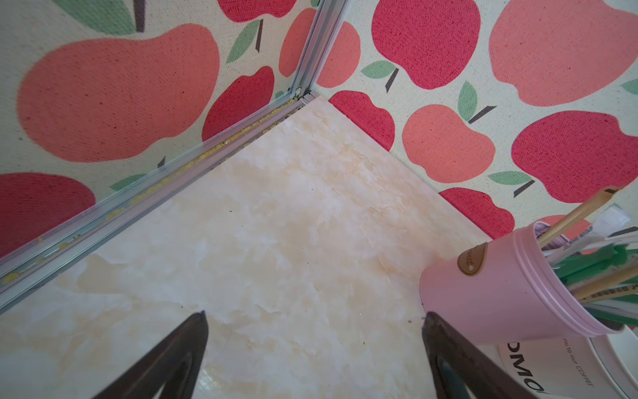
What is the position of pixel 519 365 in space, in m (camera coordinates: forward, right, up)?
(0.310, 0.286, -0.221)

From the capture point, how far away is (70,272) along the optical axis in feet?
0.607

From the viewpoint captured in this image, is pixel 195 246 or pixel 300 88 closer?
pixel 195 246

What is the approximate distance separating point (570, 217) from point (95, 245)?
490 mm

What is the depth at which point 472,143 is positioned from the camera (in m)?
0.454

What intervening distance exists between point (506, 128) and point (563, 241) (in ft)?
0.775

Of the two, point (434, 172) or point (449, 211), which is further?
point (434, 172)

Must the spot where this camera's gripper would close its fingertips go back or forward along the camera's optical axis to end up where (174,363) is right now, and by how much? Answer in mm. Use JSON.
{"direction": "back", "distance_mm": 20}

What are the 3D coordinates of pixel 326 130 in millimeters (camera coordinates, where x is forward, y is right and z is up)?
(444, 24, 120)

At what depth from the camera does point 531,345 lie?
0.993 feet

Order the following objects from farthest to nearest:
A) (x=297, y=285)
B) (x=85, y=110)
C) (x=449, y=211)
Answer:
1. (x=449, y=211)
2. (x=297, y=285)
3. (x=85, y=110)

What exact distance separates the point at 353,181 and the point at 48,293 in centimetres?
37.0

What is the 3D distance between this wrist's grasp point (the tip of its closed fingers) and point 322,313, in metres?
0.179

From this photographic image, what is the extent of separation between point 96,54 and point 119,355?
0.217 metres

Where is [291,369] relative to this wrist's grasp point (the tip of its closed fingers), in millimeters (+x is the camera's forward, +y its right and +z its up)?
(121, -20, -107)

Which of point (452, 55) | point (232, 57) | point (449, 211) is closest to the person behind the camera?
point (232, 57)

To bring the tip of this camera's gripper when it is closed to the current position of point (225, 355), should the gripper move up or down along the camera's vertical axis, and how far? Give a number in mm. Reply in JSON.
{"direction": "down", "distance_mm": 83}

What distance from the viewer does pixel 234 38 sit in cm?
28.0

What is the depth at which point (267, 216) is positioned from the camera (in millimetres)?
290

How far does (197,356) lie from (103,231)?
211 millimetres

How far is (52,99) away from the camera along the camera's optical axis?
16.4cm

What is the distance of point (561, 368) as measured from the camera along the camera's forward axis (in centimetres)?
27.2

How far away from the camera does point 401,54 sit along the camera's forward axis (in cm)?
42.7

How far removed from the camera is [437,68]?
415 mm

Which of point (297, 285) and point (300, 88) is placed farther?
point (300, 88)

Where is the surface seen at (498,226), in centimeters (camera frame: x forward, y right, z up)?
(51.6, 42.8, -6.8)

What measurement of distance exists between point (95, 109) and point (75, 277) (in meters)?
0.134
